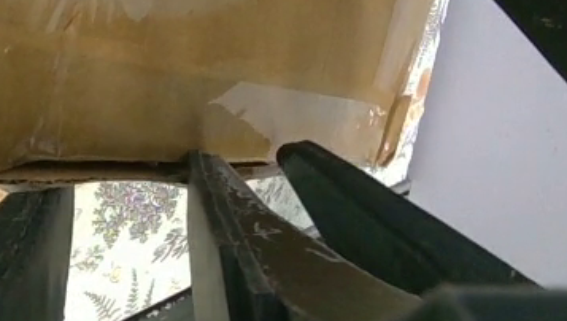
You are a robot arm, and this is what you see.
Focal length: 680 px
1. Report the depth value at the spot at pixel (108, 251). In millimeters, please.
roughly 402 millimeters
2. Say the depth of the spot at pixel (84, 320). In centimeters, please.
roughly 40 centimeters
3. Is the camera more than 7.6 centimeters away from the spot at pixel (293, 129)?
yes
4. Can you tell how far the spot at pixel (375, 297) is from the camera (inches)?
roughly 3 inches
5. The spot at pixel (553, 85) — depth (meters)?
roughly 0.83 meters
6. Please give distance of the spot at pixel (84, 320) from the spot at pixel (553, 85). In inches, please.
roughly 24 inches
